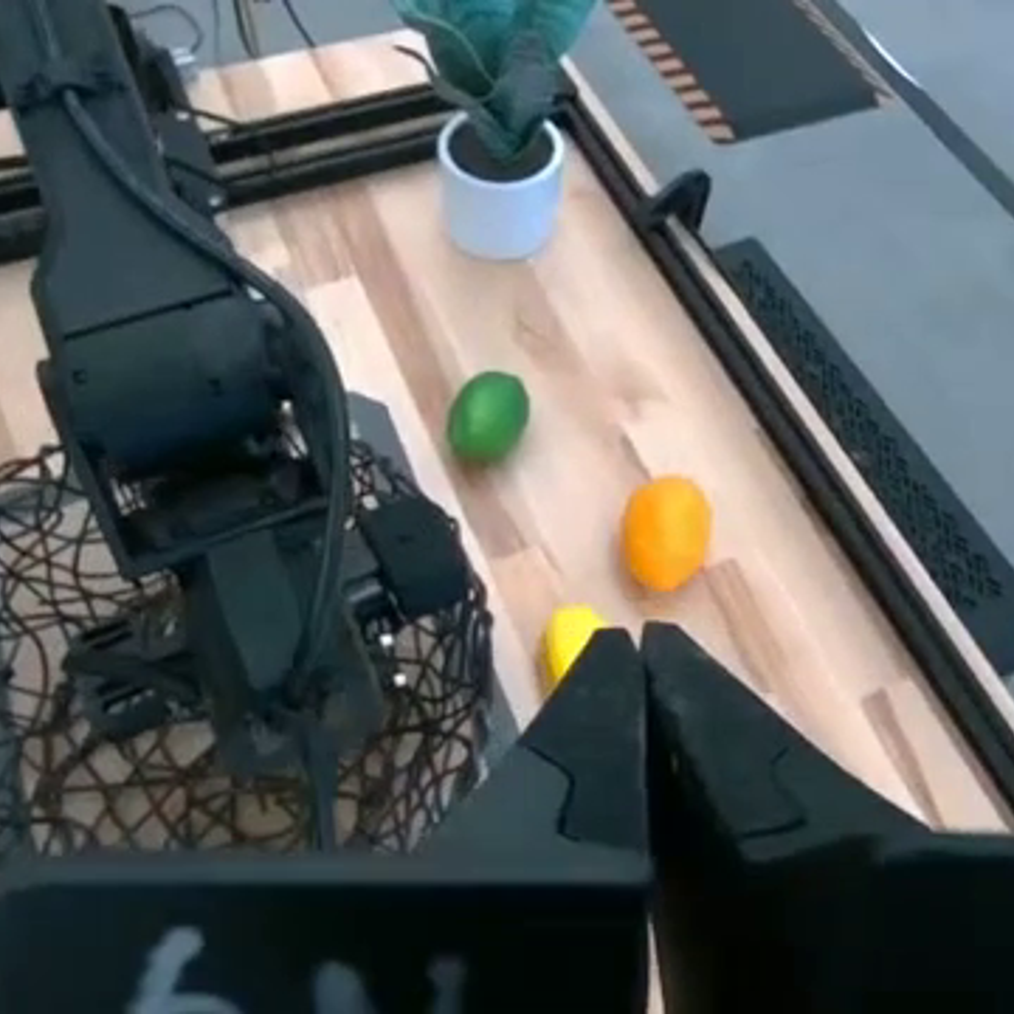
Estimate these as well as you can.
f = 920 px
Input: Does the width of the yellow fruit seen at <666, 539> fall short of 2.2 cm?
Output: nope
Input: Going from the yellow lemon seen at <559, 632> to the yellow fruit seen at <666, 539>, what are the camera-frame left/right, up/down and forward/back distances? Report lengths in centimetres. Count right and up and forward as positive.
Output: (+6.6, +5.4, +2.3)
